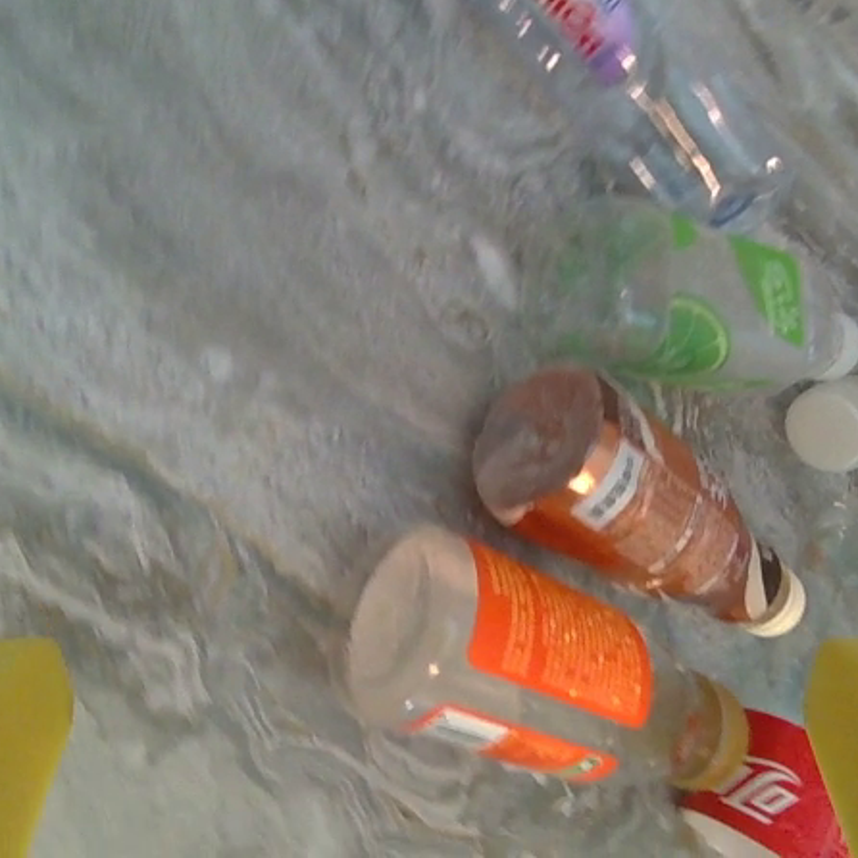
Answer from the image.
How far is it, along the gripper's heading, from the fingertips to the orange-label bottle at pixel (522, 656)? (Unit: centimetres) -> 8.5
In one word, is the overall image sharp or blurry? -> Blurry
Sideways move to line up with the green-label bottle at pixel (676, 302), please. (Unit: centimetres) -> right: 8.2
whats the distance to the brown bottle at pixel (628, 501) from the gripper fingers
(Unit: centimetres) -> 15.0
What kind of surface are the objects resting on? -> They are resting on a grey-green surface with a veined, marble-like pattern.
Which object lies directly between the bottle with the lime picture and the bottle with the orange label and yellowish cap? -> A brown bottle with a cream-coloured cap lies between them.
